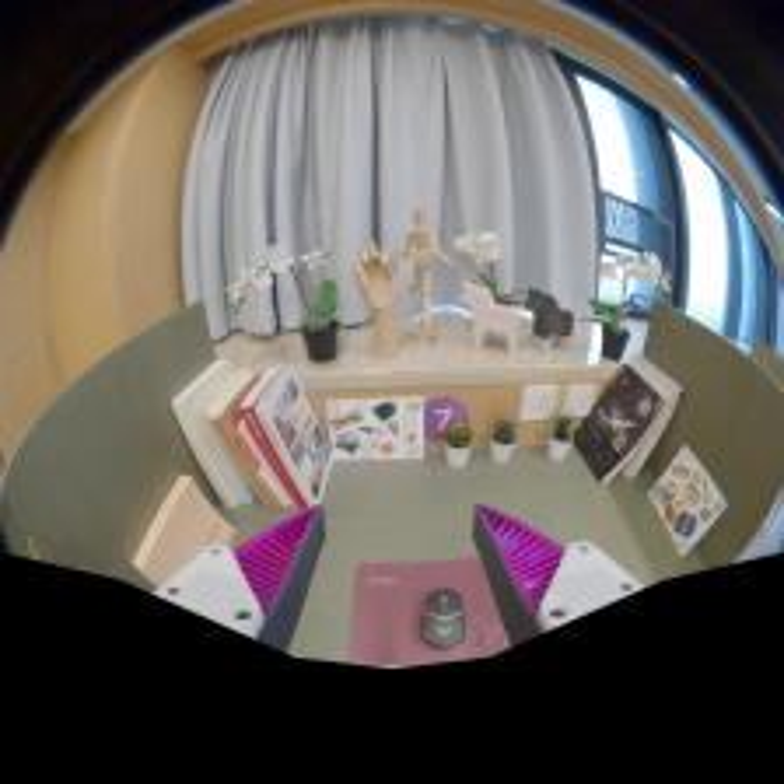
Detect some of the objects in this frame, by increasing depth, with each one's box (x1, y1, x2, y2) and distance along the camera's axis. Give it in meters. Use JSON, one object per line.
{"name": "black computer mouse", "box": [420, 588, 466, 648], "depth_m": 0.319}
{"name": "book", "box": [133, 476, 234, 584], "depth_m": 0.399}
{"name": "maroon mouse pad", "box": [350, 560, 511, 665], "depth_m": 0.401}
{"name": "book", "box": [206, 368, 287, 511], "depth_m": 0.470}
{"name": "book", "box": [242, 368, 332, 508], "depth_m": 0.511}
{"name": "white orchid plant", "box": [228, 242, 336, 332], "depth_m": 0.519}
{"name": "book", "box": [172, 360, 252, 508], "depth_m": 0.534}
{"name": "book", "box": [574, 368, 665, 483], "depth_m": 0.582}
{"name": "wooden hand model", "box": [354, 242, 402, 357], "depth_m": 0.589}
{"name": "small potted plant", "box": [444, 424, 472, 469], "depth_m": 0.639}
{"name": "small potted plant", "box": [490, 420, 518, 462], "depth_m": 0.640}
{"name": "white orchid plant", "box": [455, 231, 522, 304], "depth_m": 0.650}
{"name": "small potted plant", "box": [550, 413, 574, 458], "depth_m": 0.650}
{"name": "pink horse figurine", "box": [462, 284, 518, 354], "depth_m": 0.652}
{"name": "wooden mannequin figure", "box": [402, 206, 458, 340], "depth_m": 0.654}
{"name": "sticker sheet", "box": [326, 396, 424, 458], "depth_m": 0.677}

